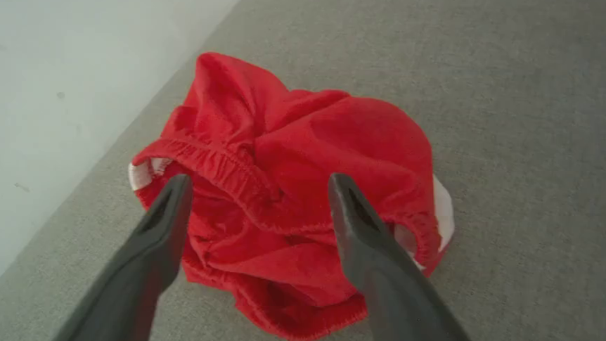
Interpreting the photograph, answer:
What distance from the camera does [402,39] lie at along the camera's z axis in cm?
28.9

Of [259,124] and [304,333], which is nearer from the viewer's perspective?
[304,333]

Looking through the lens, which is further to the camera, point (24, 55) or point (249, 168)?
point (24, 55)

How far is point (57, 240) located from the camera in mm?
313

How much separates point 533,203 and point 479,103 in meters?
0.075

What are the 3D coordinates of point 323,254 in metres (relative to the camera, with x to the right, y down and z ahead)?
(0.009, 0.039, 0.169)

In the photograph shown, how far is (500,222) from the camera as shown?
19.7 centimetres

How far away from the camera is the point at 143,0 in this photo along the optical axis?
480 mm

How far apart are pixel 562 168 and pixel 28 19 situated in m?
0.541

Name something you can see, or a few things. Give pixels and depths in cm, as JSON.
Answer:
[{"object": "shorts", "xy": [288, 192], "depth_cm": 17.4}]

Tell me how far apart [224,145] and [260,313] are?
0.084m

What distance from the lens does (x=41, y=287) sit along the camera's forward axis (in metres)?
0.282

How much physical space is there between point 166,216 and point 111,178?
0.963ft

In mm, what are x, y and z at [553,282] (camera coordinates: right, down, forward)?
(121, 54, 178)

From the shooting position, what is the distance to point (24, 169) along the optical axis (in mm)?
425

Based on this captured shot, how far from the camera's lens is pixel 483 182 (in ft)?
0.688

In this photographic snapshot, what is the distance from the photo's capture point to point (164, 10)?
51.4 centimetres

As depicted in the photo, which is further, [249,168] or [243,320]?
[243,320]
